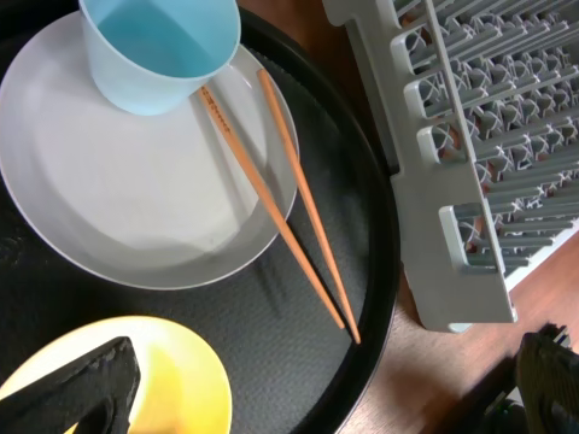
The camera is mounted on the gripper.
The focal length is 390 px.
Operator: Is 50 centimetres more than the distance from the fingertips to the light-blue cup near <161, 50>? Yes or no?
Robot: Yes.
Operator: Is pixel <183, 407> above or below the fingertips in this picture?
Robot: Below.
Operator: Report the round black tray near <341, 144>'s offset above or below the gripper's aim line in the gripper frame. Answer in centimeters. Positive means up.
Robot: -2.7
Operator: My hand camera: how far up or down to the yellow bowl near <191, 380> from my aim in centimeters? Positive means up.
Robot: -12.6
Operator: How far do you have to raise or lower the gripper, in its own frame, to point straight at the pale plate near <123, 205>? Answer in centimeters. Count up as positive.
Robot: -3.2
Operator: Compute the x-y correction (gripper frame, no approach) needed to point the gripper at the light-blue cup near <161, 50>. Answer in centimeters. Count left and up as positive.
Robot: 11.5, 5.8
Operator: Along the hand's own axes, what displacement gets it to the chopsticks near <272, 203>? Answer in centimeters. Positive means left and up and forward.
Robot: 4.2, -4.5, 19.2
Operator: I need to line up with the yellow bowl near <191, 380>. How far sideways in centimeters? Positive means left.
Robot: 8.6
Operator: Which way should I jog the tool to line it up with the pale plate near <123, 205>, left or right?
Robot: left
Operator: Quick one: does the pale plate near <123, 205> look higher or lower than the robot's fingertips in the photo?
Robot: Higher.
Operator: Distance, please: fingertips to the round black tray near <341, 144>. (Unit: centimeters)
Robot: 28.7
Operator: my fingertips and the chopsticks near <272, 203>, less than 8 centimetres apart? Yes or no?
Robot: No.
